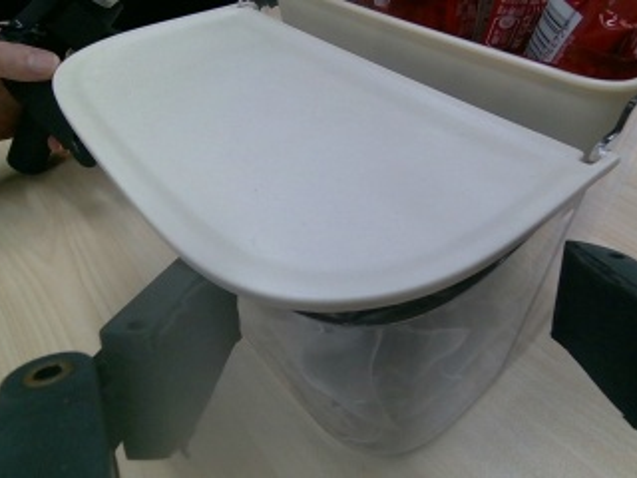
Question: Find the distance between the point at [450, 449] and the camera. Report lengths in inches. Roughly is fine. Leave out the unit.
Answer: 7

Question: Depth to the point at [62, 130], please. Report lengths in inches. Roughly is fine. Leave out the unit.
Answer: 11

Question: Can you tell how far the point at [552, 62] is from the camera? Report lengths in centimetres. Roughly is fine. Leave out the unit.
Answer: 13

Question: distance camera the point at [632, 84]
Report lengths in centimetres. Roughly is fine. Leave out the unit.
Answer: 9

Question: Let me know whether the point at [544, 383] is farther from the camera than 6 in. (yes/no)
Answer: yes

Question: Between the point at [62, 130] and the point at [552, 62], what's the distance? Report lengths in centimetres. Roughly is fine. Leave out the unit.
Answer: 27

